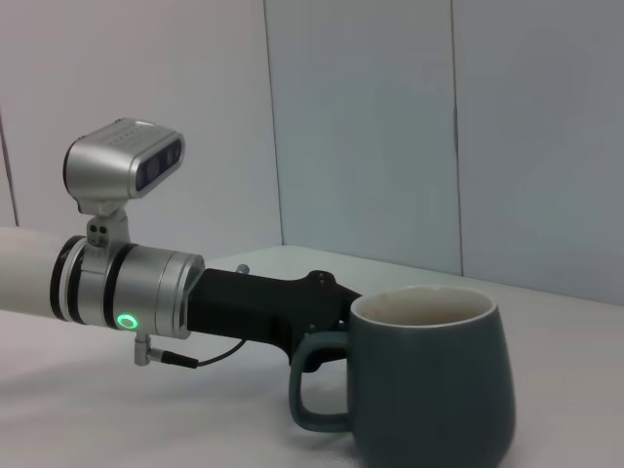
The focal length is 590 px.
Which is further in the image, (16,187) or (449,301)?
(16,187)

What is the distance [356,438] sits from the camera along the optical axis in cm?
32.6

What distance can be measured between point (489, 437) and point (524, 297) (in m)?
0.34

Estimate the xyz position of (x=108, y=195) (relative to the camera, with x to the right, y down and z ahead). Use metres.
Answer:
(-0.123, -0.024, 0.349)

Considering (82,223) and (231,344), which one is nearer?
(231,344)

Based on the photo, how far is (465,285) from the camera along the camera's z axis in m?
0.68

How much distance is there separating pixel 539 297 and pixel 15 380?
49.7 cm

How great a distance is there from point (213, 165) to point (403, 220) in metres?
0.32

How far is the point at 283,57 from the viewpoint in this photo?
90.7 cm

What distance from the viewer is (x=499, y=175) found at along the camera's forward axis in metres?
0.64

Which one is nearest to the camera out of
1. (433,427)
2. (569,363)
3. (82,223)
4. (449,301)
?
(433,427)

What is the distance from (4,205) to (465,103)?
0.57 meters

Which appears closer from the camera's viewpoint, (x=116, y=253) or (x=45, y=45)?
(x=116, y=253)

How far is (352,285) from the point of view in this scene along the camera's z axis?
717 millimetres

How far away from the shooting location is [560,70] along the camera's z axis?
56.5cm

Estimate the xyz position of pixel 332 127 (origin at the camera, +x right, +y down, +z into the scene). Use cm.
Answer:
(2.0, -15.5, 84.4)

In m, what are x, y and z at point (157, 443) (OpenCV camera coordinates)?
(-0.102, 0.132, 0.377)

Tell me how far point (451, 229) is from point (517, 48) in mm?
215

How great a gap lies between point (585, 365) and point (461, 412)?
0.20 m

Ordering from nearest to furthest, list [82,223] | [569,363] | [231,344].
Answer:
[569,363], [231,344], [82,223]

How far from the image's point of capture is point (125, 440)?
38.5 centimetres

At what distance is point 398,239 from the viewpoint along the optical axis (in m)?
0.78

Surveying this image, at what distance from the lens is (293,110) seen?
2.982ft
